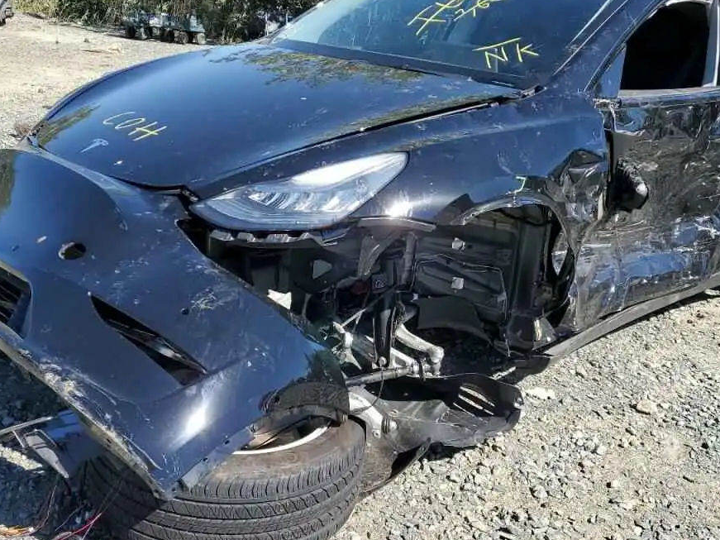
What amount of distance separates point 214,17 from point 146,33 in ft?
7.23

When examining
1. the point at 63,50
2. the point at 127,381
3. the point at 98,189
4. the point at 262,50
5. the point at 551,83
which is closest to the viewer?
the point at 127,381

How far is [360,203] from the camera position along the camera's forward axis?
7.91 ft

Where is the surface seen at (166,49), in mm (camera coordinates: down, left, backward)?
(-4011, 3510, -15486)

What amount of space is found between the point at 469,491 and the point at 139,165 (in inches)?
61.0

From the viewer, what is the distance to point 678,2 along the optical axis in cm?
361

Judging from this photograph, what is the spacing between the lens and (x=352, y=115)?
2.70 meters

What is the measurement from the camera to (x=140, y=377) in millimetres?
2130

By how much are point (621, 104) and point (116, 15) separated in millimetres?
18405

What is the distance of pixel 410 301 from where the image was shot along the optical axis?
2.80 meters

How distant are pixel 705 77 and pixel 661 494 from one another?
1.89m

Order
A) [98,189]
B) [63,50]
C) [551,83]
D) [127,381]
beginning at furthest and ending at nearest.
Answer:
[63,50] → [551,83] → [98,189] → [127,381]

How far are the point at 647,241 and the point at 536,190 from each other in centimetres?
97

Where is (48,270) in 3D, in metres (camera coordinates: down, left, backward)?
(0.00, 0.86, -2.35)

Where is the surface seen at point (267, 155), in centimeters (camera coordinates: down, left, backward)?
(-34, 27, -252)

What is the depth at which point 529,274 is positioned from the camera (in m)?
3.02

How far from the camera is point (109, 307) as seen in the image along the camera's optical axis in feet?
7.37

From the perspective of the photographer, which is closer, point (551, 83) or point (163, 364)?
point (163, 364)

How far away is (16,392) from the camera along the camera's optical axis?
3.22m

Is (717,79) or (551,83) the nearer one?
(551,83)

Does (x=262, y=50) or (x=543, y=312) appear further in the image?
(x=262, y=50)

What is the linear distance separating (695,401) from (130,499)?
2487 mm

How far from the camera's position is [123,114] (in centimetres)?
297
